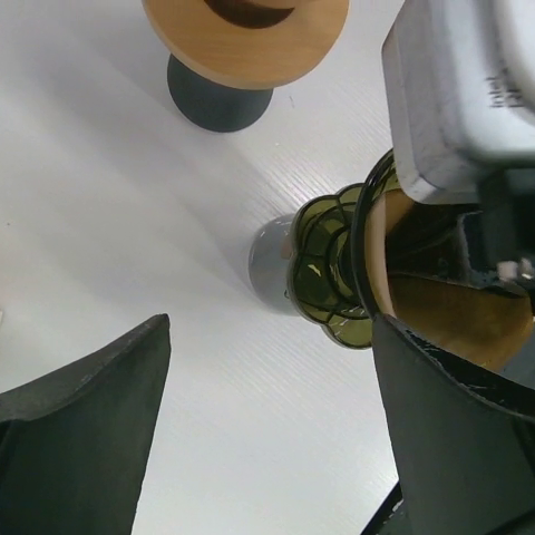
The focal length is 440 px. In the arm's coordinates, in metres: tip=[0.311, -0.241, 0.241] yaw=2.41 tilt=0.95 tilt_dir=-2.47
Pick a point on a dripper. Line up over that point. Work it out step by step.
Dripper: at (330, 269)
Going straight down, the gripper lands at: (213, 304)
Gap right in the image ≈ 0.046 m
Gap up in the image ≈ 0.022 m
Image right, in the arm's axes = (cos(yaw), sin(yaw)) = (cos(2.41), sin(2.41)) = (-0.744, 0.668)
Image up, in the arm's axes = (-sin(yaw), cos(yaw)) = (-0.668, -0.744)
Move = gap right * image right + gap up * image up = 0.046 * (-0.744, 0.668) + 0.022 * (-0.668, -0.744) = (-0.049, 0.014) m
Target = tip + move = (0.311, -0.241) + (-0.049, 0.014) = (0.262, -0.227) m
Length of the move = sqrt((-0.049)^2 + 0.014^2) = 0.051 m
Lined up to begin with (within 0.02 m)? 0.051 >= 0.02, so no
